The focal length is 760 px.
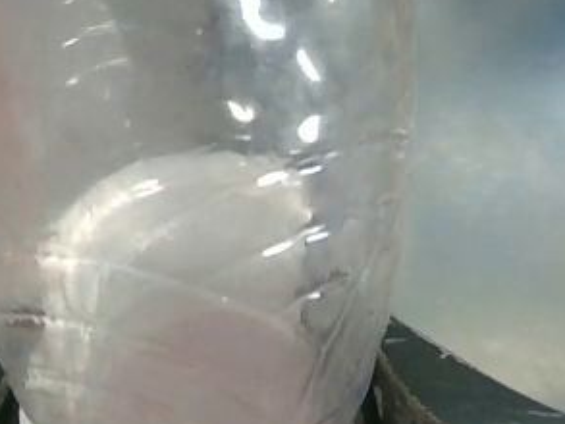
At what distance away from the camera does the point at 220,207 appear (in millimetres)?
69

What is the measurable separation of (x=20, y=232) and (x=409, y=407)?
1.72 inches

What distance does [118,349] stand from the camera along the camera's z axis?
68 millimetres

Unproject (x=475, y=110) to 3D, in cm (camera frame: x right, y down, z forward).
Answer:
(13.8, -7.4, 55.5)

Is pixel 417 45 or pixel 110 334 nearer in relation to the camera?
pixel 110 334

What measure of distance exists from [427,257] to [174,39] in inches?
17.29

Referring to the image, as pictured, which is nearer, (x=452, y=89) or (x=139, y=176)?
(x=139, y=176)

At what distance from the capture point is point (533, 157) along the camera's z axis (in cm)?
56.7

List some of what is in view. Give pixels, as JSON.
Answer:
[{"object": "clear bottle", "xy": [166, 97]}]

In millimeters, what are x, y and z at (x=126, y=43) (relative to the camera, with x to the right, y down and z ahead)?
(-15, -16, 71)

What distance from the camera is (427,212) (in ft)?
1.665

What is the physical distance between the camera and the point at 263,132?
0.241ft

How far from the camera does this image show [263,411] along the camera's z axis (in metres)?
0.073

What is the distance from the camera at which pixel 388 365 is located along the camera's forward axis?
94mm

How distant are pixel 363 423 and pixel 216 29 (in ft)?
0.174

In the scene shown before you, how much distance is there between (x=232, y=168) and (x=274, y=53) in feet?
0.043

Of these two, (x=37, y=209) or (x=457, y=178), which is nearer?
(x=37, y=209)

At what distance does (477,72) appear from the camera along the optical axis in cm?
56.9
